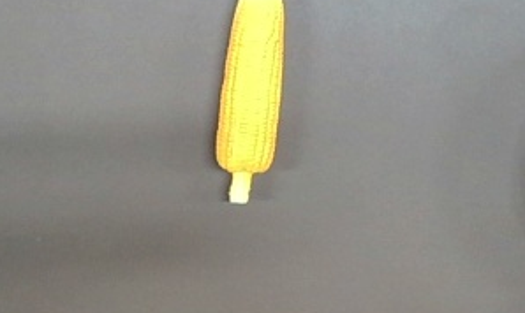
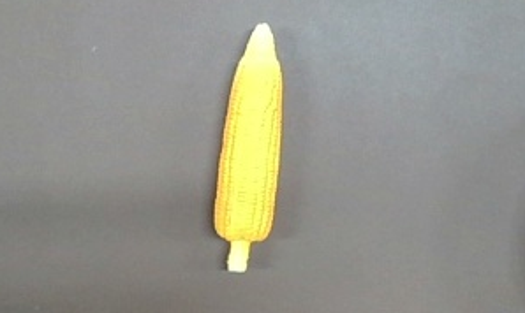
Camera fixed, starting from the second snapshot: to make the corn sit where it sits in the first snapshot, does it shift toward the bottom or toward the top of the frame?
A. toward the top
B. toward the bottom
A.
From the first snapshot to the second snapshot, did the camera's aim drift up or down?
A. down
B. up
B.
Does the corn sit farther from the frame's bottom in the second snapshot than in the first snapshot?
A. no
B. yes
A.
